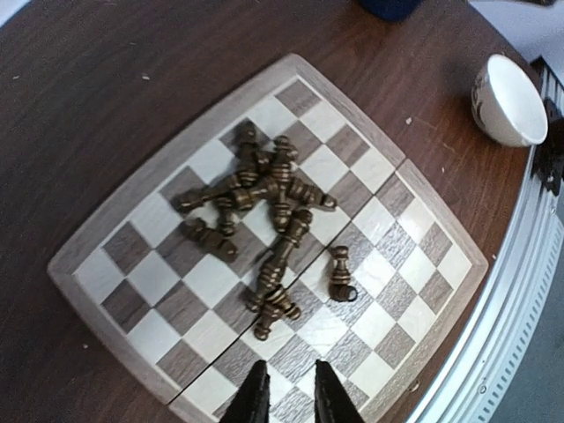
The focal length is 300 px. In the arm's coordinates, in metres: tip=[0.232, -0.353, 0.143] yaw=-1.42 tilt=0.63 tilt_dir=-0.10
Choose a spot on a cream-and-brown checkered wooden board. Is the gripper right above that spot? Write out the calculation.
Cream-and-brown checkered wooden board: pixel (161, 301)
Spot straight below the gripper: (265, 324)
Offset right in the picture ≈ -0.075 m
Offset up in the picture ≈ 0.012 m
Picture right, in the arm's axes = (cos(yaw), sin(yaw)) = (cos(-1.42), sin(-1.42)) = (0.150, -0.989)
Picture up, in the arm's axes = (-sin(yaw), cos(yaw)) = (0.989, 0.150)
Move = offset right · picture right + offset up · picture up = -0.075 · (0.150, -0.989) + 0.012 · (0.989, 0.150) = (0.001, 0.076) m
New position = tip + move = (0.232, -0.353) + (0.001, 0.076) = (0.233, -0.277) m
Length of the move = √(0.001² + 0.076²) = 0.076 m
Lined up (within 0.02 m)? 0.076 ≥ 0.02, so no
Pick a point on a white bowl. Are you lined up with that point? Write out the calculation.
White bowl: pixel (502, 116)
Spot straight below the gripper: (265, 324)
Offset right in the picture ≈ 0.245 m
Offset up in the picture ≈ 0.191 m
Picture right, in the arm's axes = (cos(yaw), sin(yaw)) = (cos(-1.42), sin(-1.42)) = (0.150, -0.989)
Picture up, in the arm's axes = (-sin(yaw), cos(yaw)) = (0.989, 0.150)
Move = offset right · picture right + offset up · picture up = 0.245 · (0.150, -0.989) + 0.191 · (0.989, 0.150) = (0.226, -0.214) m
New position = tip + move = (0.232, -0.353) + (0.226, -0.214) = (0.458, -0.567) m
Length of the move = √(0.226² + (-0.214)²) = 0.311 m
Lined up (within 0.02 m)? 0.311 ≥ 0.02, so no
